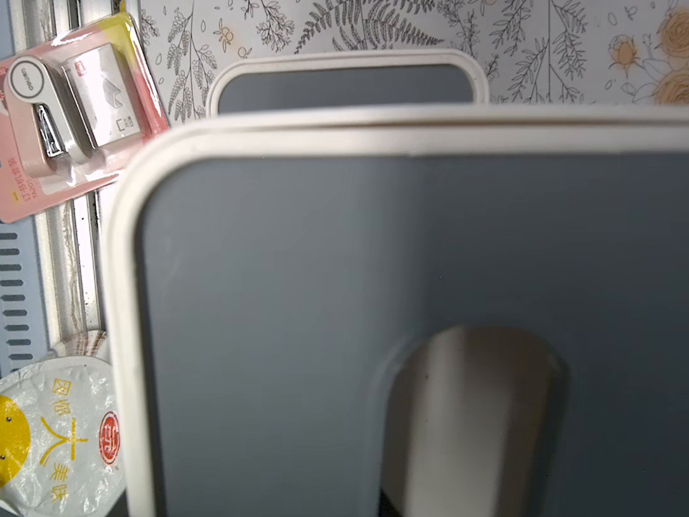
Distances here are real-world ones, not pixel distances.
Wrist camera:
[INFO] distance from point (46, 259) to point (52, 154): 3 inches
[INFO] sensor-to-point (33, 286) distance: 11 inches
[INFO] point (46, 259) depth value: 11 inches
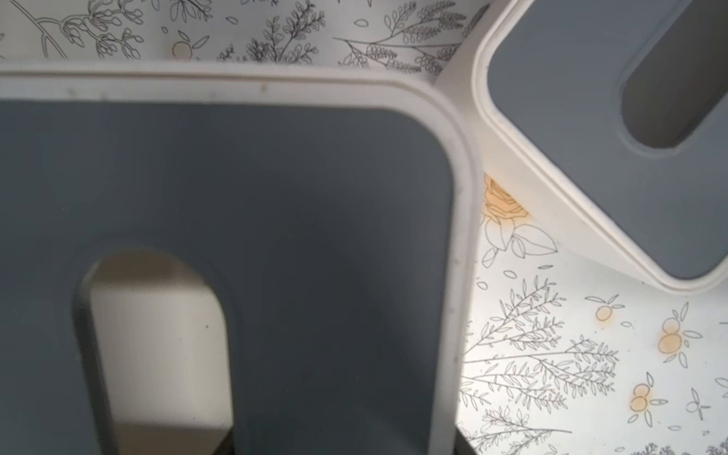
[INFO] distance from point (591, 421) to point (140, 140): 10 inches
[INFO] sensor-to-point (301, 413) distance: 3 inches
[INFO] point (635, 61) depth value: 5 inches
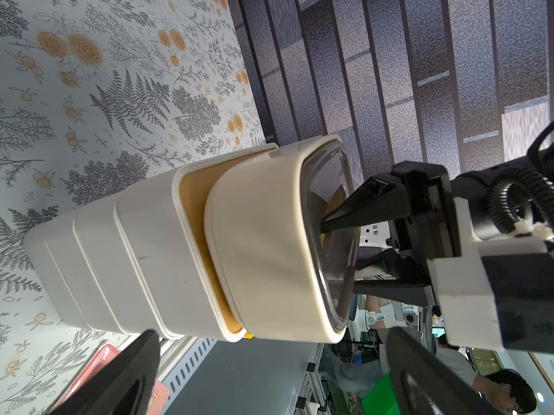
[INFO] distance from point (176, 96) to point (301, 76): 17 inches
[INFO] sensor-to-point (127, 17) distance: 15 inches
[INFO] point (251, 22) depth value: 30 inches
